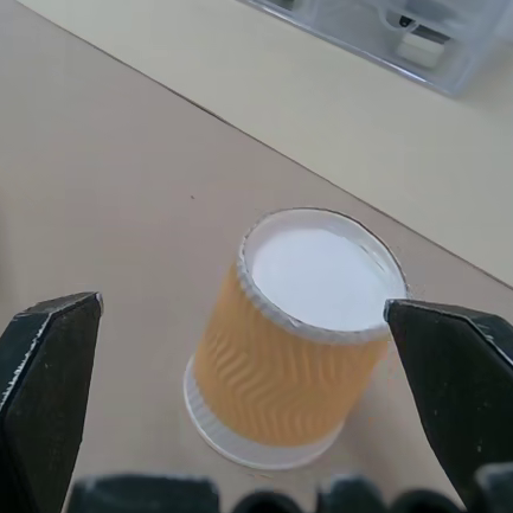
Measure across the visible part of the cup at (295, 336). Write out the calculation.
Actual size ≈ 10.6 cm
Endpoints: (239, 462), (349, 217)
Size in pixels = √((349 − 239)² + (462 − 217)²) = 269 px
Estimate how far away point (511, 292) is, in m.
0.291
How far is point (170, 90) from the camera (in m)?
0.392
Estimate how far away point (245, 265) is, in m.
0.144
